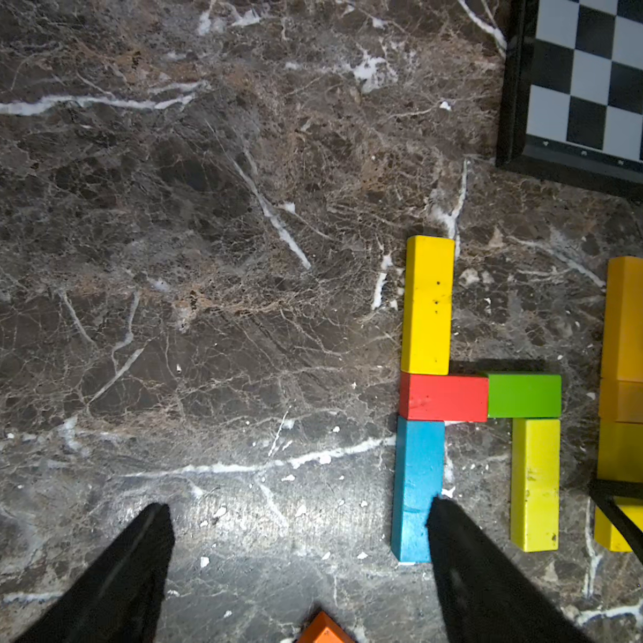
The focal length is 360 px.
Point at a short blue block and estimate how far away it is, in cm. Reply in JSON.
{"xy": [419, 436], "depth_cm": 24.6}
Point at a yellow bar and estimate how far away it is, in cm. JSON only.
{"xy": [430, 251], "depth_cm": 25.1}
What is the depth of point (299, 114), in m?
0.253
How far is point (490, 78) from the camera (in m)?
0.278
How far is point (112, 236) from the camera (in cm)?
23.2
